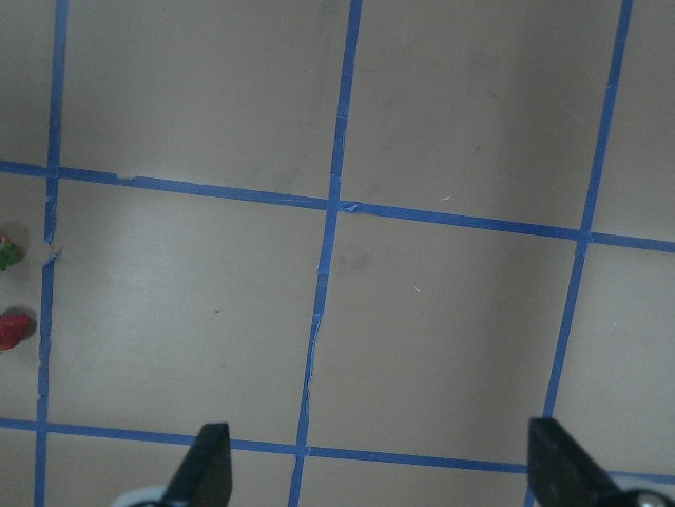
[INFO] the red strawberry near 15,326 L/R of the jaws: left
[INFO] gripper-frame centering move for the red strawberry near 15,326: 29.6 centimetres left and 3.2 centimetres down
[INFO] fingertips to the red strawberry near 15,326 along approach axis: 25.8 centimetres
